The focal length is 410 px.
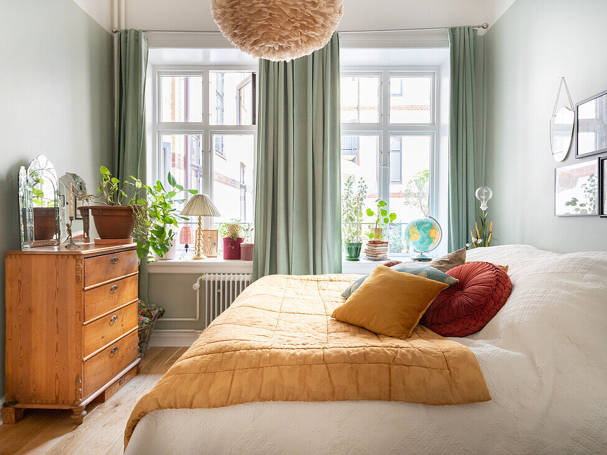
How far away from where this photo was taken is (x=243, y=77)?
3.85 m

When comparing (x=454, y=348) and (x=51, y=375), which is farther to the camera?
(x=51, y=375)

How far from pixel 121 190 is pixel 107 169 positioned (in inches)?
8.3

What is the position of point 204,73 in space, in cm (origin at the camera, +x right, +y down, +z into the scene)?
(-93, -145, 384)

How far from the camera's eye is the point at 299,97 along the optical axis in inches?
134

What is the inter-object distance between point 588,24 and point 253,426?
2.47 metres

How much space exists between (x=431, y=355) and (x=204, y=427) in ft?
2.34

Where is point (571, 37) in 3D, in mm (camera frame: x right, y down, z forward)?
(1474, -1044, 2276)

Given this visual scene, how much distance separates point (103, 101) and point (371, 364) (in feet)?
10.4

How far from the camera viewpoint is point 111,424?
2113 mm

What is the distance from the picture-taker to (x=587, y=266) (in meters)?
1.55

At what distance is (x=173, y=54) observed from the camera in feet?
11.9

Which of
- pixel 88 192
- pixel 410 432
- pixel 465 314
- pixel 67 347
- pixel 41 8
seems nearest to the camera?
pixel 410 432

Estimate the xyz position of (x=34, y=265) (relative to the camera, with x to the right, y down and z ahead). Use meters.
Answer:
(-1.39, 0.20, 2.10)

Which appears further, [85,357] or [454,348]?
[85,357]

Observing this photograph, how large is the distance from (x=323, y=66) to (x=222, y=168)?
4.23 feet

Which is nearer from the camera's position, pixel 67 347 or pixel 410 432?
pixel 410 432

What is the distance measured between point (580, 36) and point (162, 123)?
127 inches

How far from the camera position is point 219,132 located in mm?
3823

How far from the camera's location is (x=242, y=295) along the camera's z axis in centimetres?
219

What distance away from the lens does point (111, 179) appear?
2.94 meters

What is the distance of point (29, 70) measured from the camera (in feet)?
8.03

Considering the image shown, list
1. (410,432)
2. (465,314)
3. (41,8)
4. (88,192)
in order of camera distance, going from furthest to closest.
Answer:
(88,192)
(41,8)
(465,314)
(410,432)
